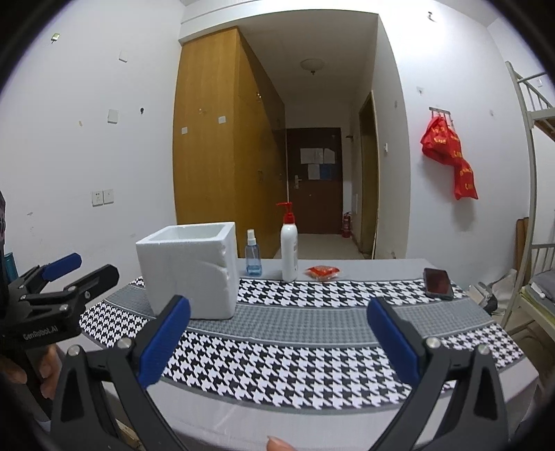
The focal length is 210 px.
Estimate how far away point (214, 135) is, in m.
1.487
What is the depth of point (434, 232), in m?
1.234
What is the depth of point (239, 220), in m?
1.698
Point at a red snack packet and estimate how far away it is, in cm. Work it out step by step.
Pixel: (321, 273)
Endpoints: (306, 273), (338, 273)
Size in pixels = 338 - 306 = 32 px
True size ≈ 8.6 cm
Distance from the camera = focal length × true size / size in pixels = 210 × 8.6 / 32 = 56.4 cm
